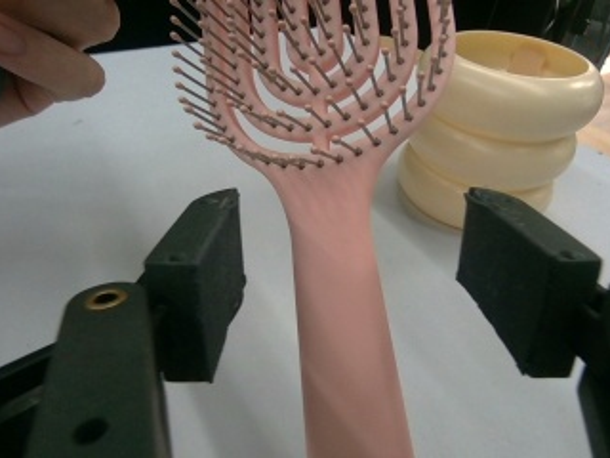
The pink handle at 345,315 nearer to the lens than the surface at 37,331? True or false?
True
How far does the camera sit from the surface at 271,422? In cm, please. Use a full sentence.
The z-distance from the camera to the surface at 271,422 is 16.7 cm.
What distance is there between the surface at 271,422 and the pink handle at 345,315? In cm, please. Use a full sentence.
A straight line from the surface at 271,422 to the pink handle at 345,315 would be 10.0 cm long.
